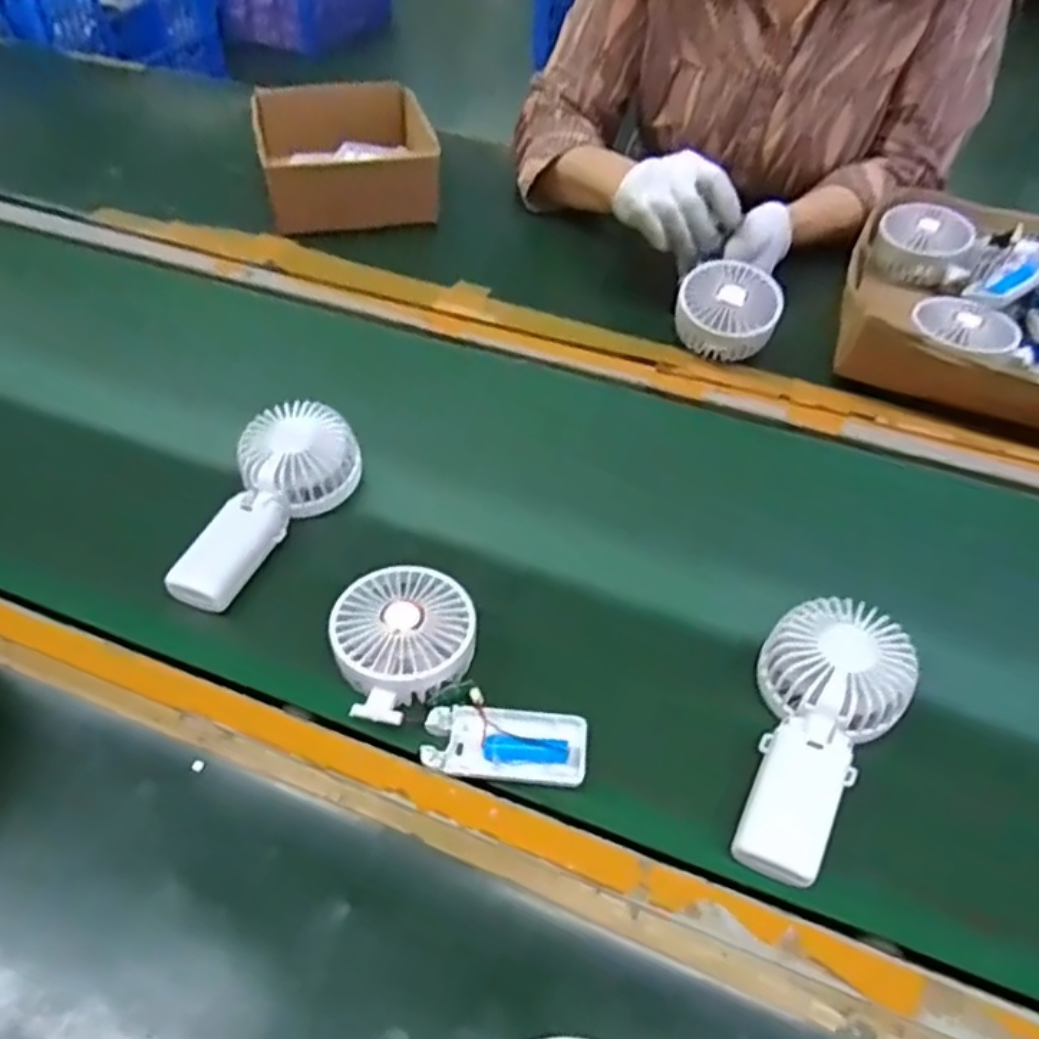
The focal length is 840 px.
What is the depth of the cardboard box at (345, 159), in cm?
93.2
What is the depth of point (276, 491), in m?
0.568
